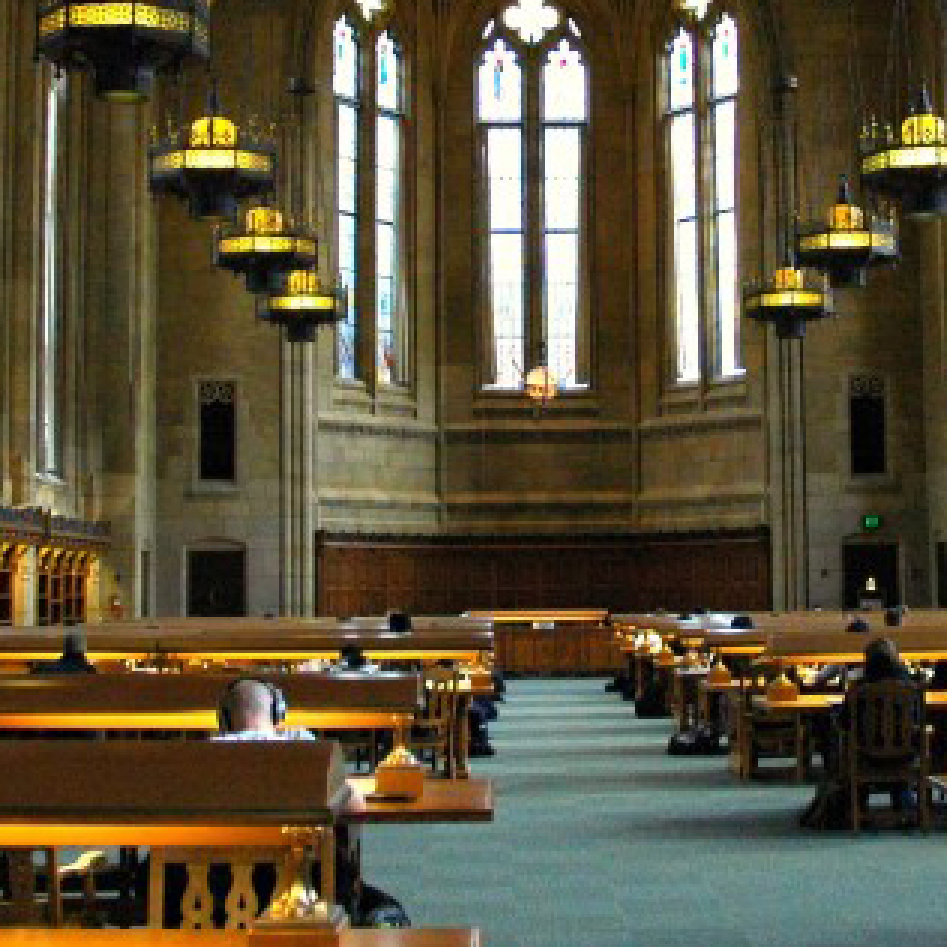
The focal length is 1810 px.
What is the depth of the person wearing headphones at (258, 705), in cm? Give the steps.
Opposite edges: (215, 734), (312, 734)
True size ~ 29.7 cm
Size in pixels = 312 - 215 = 97 px
Distance from the camera = focal length * true size / size in pixels = 1810 * 29.7 / 97 = 554.2 cm
